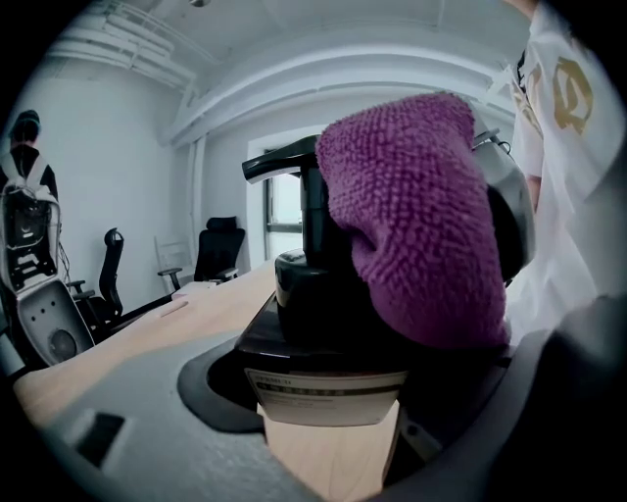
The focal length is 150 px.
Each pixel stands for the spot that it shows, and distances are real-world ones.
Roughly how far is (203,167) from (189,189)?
388 mm

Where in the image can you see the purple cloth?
[421,225]

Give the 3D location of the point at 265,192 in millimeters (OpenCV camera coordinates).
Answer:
(-595, -659, 1545)

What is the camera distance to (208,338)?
276mm

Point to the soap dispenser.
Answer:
(314, 295)

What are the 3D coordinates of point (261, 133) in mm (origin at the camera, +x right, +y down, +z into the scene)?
(-553, -1121, 1142)

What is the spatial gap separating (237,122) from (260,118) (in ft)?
0.900

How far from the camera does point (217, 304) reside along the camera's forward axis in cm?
41.9

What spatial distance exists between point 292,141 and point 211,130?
0.978 meters

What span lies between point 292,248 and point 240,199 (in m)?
0.758

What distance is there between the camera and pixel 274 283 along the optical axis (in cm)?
60.4

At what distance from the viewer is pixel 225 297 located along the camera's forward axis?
46.9 cm

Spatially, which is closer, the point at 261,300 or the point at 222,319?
the point at 222,319

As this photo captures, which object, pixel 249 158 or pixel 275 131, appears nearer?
pixel 275 131

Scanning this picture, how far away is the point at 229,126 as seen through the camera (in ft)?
3.892

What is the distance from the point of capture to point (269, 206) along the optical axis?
158.4 centimetres

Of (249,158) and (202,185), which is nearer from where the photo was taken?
(249,158)

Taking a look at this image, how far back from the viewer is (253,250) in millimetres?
1491

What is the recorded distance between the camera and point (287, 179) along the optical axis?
1508mm
